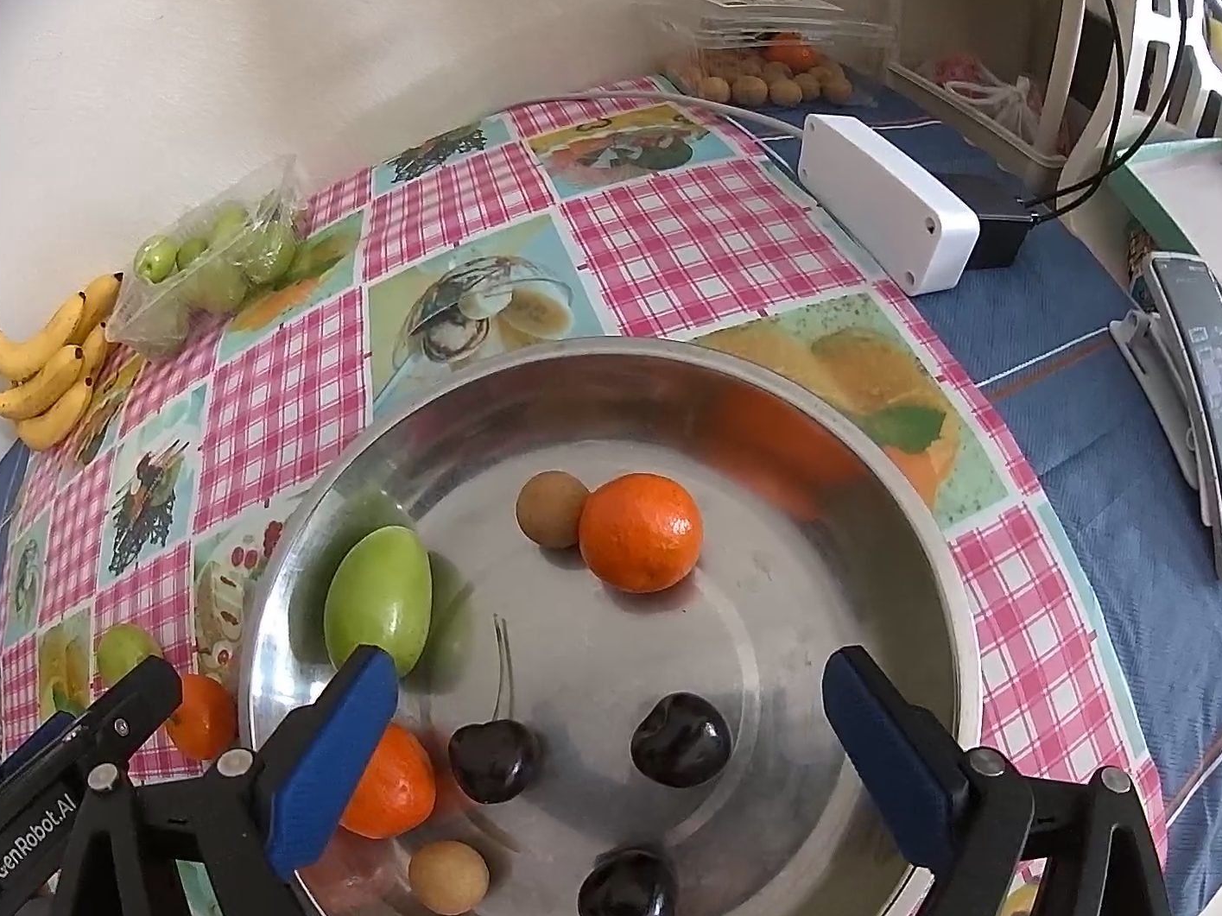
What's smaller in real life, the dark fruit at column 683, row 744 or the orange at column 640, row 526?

The dark fruit

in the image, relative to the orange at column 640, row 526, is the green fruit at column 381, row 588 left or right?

Left

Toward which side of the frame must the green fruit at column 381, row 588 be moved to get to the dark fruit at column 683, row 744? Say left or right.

Right

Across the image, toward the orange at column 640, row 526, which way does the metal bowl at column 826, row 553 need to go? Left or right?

Left

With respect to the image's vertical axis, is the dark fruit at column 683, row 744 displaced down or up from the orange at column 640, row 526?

Down

